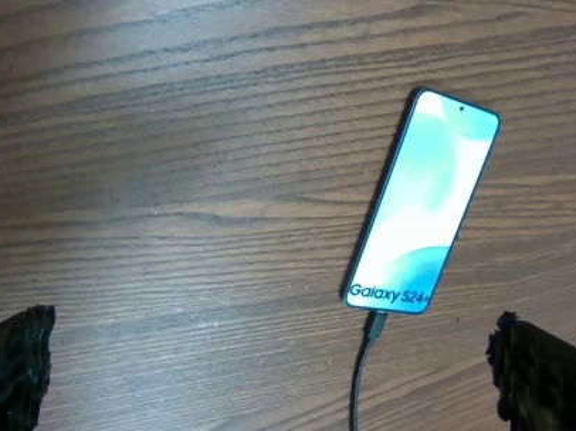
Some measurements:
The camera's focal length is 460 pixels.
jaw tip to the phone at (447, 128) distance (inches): 9.8
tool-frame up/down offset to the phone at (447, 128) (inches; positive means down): 1.3
